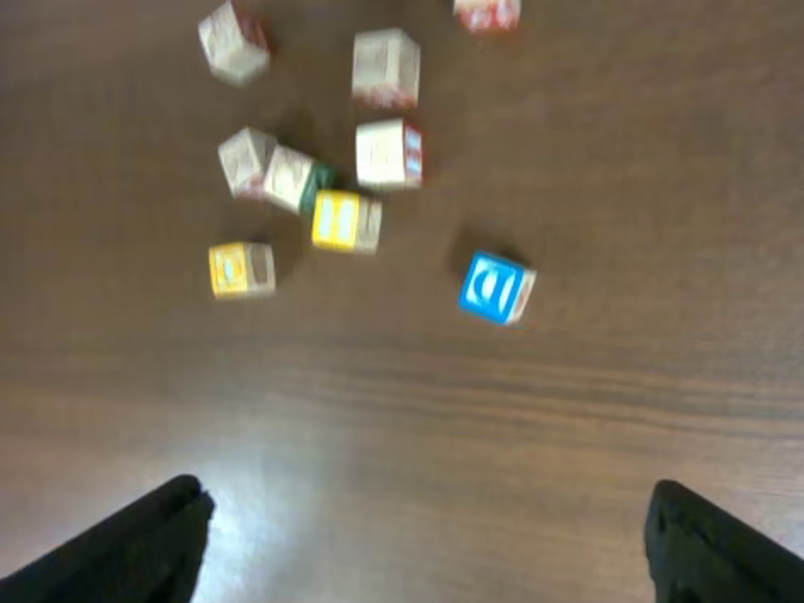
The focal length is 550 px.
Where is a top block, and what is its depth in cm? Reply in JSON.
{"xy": [385, 50], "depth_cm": 31.4}
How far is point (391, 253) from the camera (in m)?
0.353
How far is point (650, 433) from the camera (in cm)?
29.7
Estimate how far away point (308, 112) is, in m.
0.374
